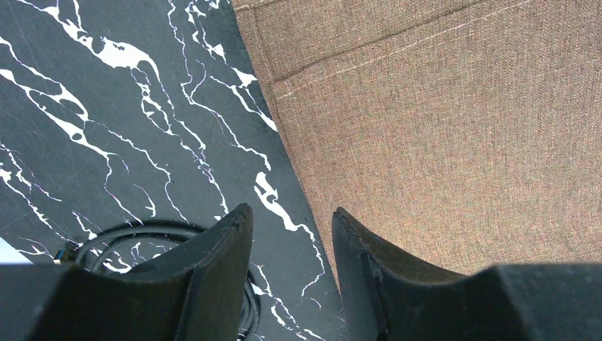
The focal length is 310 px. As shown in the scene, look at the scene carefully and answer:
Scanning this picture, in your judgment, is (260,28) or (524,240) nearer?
(260,28)

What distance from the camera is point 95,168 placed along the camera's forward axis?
20.4cm

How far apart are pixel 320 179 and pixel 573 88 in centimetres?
15.3

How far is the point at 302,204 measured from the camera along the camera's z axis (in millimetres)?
213

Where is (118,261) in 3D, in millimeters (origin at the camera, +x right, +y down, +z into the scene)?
(-142, 70, 243)

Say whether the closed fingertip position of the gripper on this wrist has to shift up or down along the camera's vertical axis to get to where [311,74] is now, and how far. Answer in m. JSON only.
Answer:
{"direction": "up", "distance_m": 0.072}

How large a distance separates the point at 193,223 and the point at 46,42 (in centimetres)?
13.8

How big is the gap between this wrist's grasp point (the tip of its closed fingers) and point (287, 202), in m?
0.063

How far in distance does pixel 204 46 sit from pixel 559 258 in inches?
11.30

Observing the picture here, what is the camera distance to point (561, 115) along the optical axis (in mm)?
178

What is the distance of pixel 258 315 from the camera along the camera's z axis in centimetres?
26.3

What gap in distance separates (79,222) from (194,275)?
211 millimetres

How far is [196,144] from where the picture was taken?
0.194 meters

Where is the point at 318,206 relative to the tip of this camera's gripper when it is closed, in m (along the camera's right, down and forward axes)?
(0.018, 0.005, 0.060)

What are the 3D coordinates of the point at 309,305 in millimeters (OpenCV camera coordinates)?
(12, 112, 260)

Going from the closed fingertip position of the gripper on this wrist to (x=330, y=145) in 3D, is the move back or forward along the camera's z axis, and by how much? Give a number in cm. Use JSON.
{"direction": "forward", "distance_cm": 4.1}

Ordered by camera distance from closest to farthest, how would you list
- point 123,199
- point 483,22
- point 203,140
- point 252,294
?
point 483,22 → point 203,140 → point 123,199 → point 252,294

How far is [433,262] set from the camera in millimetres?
234

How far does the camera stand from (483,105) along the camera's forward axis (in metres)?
0.177

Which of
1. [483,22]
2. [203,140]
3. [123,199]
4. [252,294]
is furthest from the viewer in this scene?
[252,294]

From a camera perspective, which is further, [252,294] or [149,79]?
[252,294]

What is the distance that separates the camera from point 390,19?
0.157m

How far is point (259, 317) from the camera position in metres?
0.268

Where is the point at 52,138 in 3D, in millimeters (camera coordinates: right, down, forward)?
(-156, -22, 195)

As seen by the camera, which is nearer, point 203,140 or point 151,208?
point 203,140

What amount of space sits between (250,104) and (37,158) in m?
0.150

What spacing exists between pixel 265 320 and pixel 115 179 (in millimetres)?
171
